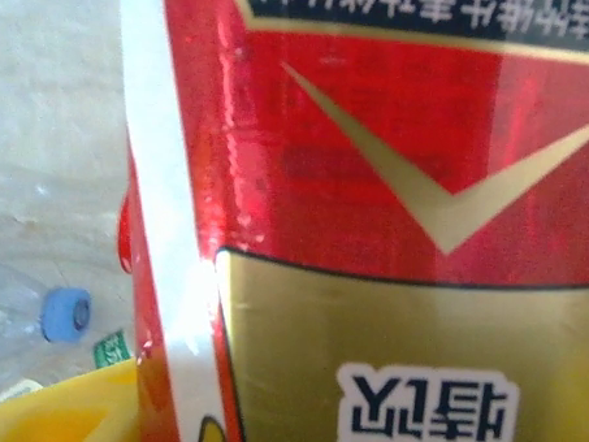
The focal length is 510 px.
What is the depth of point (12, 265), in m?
0.328
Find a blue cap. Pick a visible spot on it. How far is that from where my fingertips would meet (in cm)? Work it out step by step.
Where the fingertips would meet: at (351, 373), depth ≈ 9.3 cm
Blue cap: at (65, 313), depth ≈ 29.6 cm
Forward = object depth − fingertip depth = 29.6 − 9.3 = 20.3 cm
Right of the fingertips ≈ -16.4 cm
Down from the fingertips ≈ 4.2 cm
Straight-line distance = √(forward² + right² + down²) = √(20.3² + (-16.4)² + 4.2²) = 26.4 cm
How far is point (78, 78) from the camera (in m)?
0.392
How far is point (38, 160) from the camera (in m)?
0.372
